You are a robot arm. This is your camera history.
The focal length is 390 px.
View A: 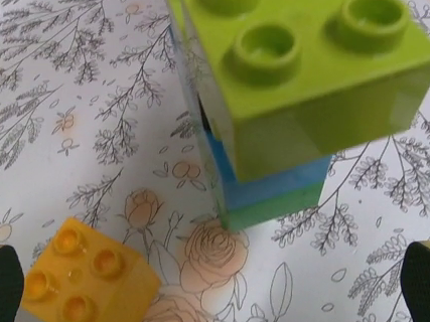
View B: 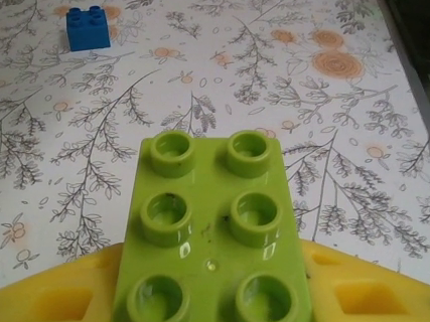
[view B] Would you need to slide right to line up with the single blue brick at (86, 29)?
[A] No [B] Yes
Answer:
A
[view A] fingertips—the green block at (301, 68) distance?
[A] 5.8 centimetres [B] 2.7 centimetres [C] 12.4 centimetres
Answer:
A
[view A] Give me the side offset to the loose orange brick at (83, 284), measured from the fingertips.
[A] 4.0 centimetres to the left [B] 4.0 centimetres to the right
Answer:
A
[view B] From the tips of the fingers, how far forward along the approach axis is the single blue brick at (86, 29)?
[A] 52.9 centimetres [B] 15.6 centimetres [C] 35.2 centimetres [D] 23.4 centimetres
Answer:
D
